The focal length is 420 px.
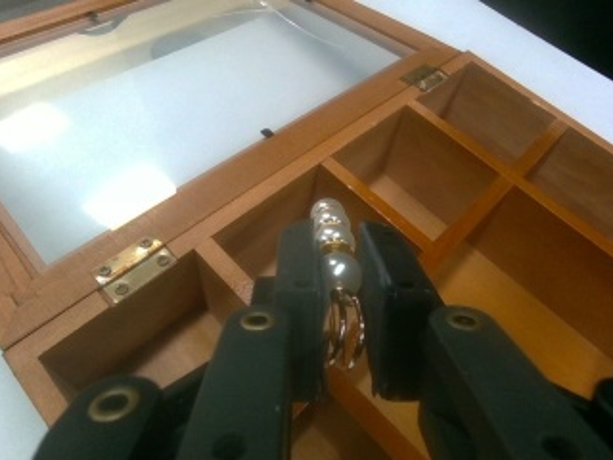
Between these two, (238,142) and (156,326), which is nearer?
(156,326)

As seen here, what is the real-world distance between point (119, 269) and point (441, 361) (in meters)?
0.110

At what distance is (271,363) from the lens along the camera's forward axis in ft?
0.202

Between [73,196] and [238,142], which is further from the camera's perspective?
[238,142]

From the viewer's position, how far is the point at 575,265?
0.621ft

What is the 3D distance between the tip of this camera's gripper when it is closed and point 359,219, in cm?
6.6

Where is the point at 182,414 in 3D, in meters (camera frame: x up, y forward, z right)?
(-0.029, 0.065, -0.019)

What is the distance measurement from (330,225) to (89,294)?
8.2cm

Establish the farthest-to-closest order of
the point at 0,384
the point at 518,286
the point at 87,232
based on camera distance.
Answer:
1. the point at 518,286
2. the point at 87,232
3. the point at 0,384

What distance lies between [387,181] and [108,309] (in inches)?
6.48

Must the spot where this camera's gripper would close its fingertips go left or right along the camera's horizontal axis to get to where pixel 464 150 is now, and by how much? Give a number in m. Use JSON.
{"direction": "right", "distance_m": 0.067}

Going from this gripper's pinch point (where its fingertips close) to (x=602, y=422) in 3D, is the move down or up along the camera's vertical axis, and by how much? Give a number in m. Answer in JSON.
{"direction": "down", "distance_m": 0.019}

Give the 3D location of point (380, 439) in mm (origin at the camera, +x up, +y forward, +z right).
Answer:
(-62, 122, 22)

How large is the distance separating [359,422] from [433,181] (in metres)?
0.136

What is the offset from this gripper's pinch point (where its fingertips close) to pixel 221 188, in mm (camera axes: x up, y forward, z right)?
(24, 48, -40)

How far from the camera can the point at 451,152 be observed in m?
0.202

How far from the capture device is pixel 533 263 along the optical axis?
0.672 feet

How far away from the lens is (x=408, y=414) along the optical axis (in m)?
0.175

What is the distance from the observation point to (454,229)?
169mm

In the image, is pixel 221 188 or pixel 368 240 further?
pixel 221 188

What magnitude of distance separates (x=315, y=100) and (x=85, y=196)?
15.0 centimetres

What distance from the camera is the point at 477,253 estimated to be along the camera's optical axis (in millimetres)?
224

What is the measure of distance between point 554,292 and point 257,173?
0.156 meters

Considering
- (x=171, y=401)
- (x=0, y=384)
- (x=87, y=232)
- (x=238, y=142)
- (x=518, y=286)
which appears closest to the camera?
(x=171, y=401)

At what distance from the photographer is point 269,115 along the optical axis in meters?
0.255

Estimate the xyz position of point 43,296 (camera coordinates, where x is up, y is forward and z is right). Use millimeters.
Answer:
(-21, 128, -83)

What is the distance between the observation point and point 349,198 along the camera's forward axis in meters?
0.175
